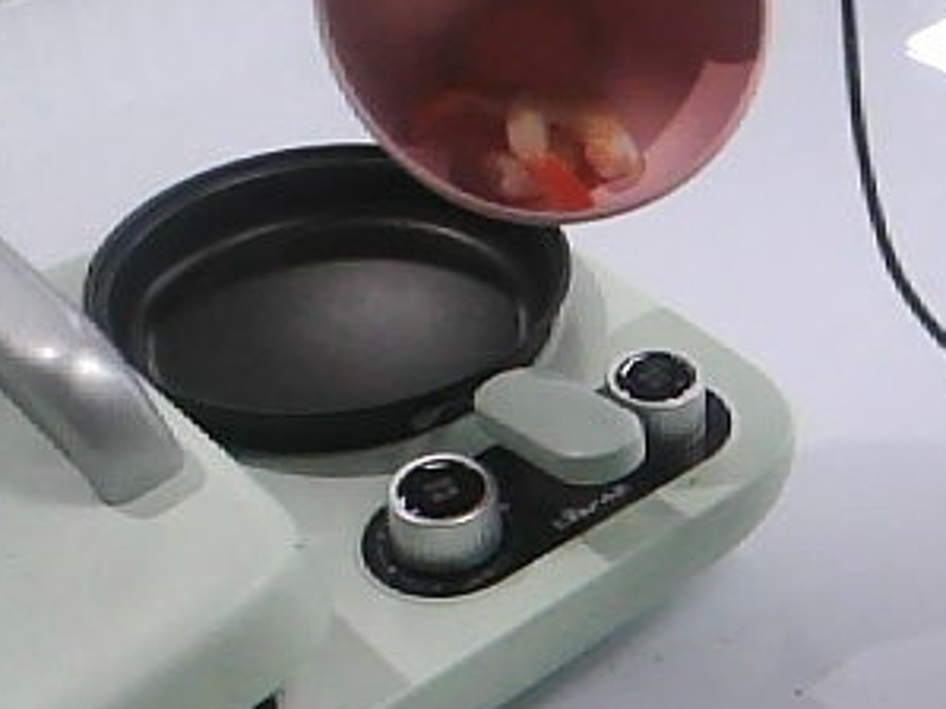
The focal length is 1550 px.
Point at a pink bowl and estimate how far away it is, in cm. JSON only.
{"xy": [469, 14], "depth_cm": 49.6}
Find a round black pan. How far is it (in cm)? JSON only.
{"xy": [305, 299], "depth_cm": 57.6}
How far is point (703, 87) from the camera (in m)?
0.481
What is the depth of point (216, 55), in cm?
83.6
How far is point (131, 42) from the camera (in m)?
0.844
